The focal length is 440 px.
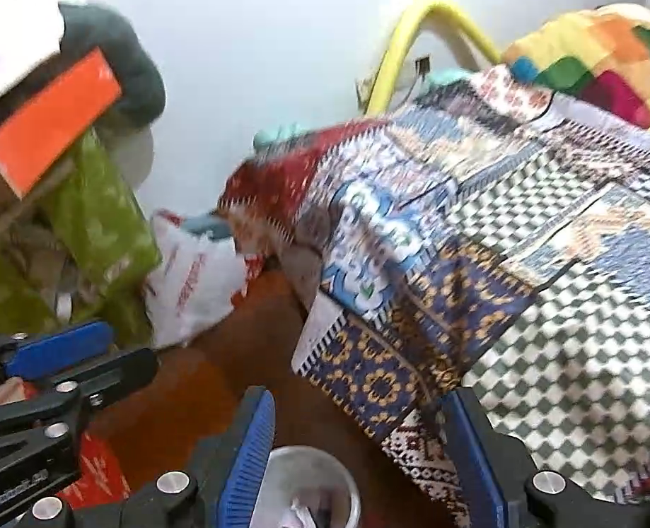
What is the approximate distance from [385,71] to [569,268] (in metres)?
1.052

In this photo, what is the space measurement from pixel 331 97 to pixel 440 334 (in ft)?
3.477

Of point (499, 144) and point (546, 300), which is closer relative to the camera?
point (546, 300)

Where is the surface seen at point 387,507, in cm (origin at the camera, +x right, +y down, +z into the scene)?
(10.6, 43.0, 68.3)

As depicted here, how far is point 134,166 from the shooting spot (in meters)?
1.104

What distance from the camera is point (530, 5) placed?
146.3cm

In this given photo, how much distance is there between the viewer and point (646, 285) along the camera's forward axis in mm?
360

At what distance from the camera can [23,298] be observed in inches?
24.64

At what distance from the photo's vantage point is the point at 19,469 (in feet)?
0.299

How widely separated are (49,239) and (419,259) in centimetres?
59.4

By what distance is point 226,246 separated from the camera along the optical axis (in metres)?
1.042

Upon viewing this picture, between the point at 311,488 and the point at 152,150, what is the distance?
931 millimetres

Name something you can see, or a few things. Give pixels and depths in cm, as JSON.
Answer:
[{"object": "trash", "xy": [306, 519], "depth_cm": 67.4}]

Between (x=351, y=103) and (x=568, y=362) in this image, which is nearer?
(x=568, y=362)

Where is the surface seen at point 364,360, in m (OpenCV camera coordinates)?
(0.044, 0.107, 0.479)

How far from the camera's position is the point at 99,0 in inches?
31.75

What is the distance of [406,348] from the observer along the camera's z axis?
0.459 metres

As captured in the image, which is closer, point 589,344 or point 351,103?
point 589,344
